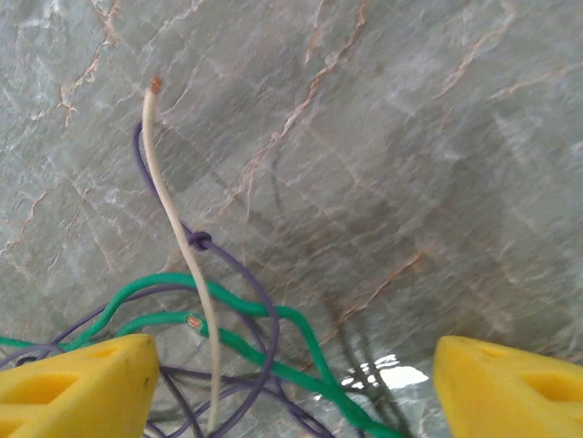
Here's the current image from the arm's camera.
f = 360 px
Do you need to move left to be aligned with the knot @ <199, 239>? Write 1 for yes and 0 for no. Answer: 1
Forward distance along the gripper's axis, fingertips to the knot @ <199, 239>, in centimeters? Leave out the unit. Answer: 2.9
